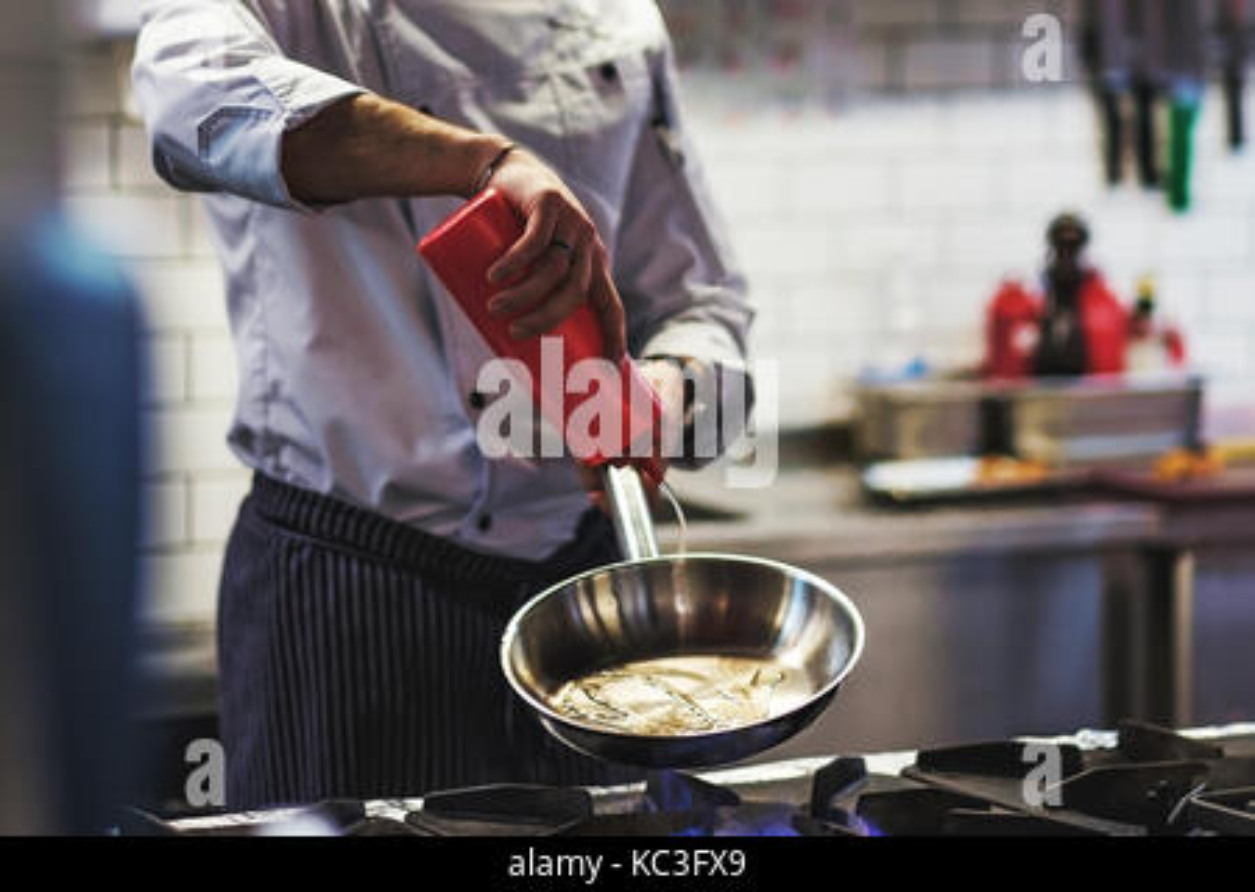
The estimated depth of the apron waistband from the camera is 6.3 feet.
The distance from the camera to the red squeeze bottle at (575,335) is 5.3 feet.
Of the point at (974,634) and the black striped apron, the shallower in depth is the black striped apron.
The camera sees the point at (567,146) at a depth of 6.4 feet.
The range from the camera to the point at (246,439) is 6.4 feet.
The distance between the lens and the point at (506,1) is 6.3 feet.
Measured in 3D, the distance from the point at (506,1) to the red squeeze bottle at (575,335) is 1.3 feet.
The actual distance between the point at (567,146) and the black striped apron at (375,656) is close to 1.4 feet.
